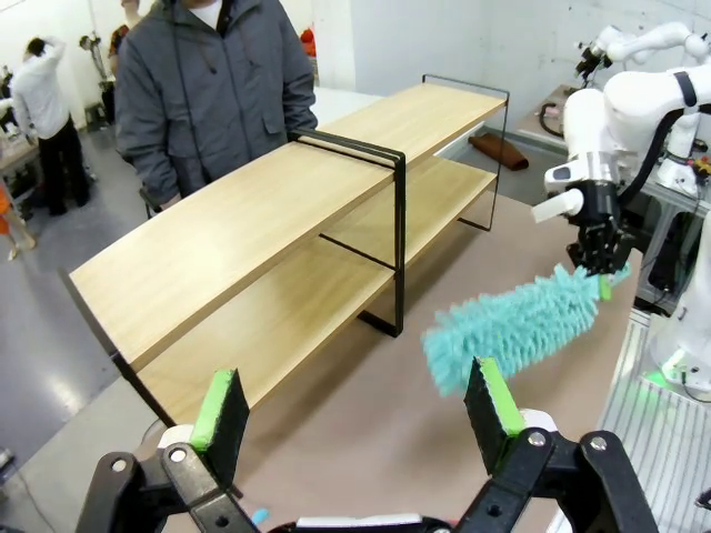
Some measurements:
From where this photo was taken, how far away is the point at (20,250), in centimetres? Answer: Roughly 258.2 centimetres.
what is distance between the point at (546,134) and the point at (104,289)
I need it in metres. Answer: Roughly 1.851 metres.
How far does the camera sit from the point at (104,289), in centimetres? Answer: The depth is 37.2 centimetres.
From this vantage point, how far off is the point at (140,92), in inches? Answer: 27.5 inches, roughly.
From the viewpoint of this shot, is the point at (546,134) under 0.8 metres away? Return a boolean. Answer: False
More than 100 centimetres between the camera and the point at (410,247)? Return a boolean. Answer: False
